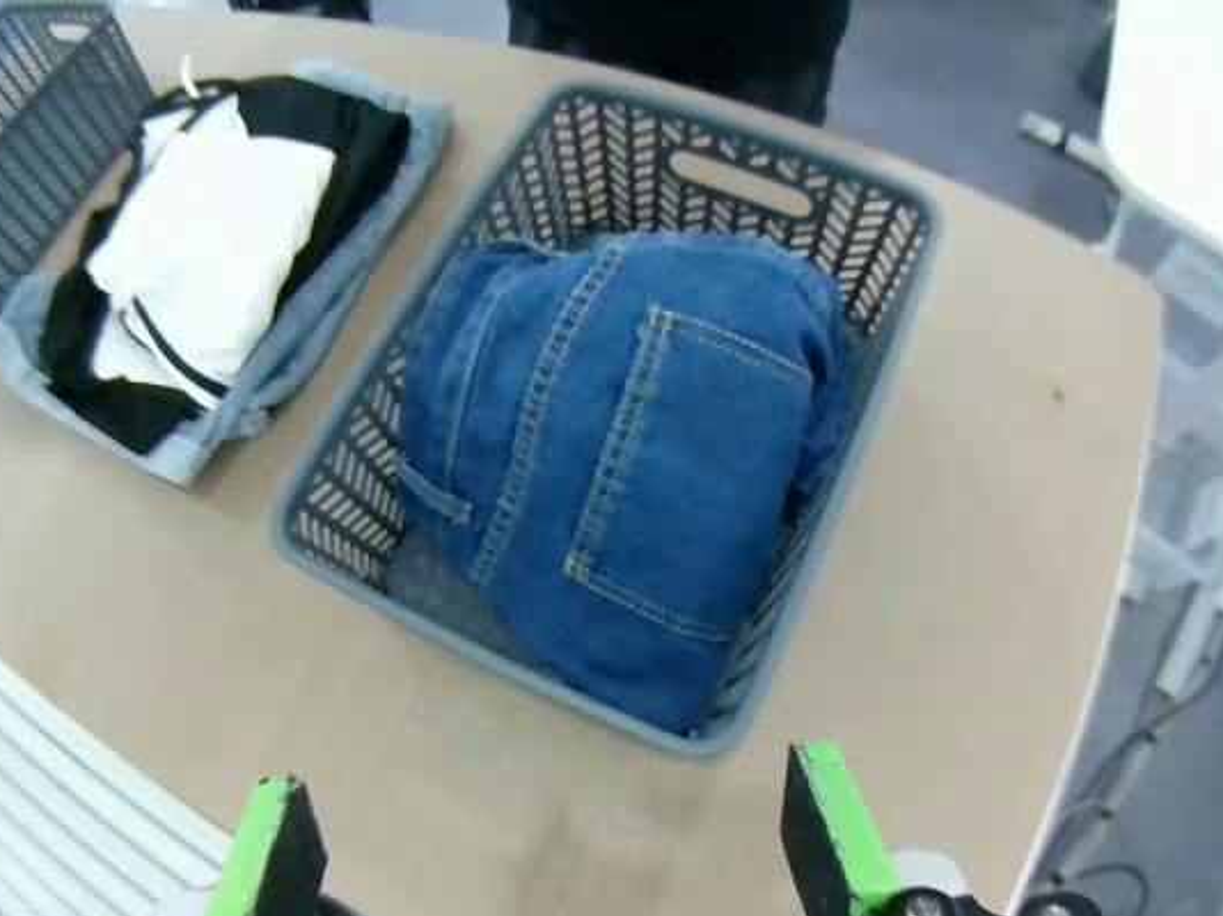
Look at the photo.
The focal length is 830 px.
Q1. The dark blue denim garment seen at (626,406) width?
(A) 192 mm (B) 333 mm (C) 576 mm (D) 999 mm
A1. A

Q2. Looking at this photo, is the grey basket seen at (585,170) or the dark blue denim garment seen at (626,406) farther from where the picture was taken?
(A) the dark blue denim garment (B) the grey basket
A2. B

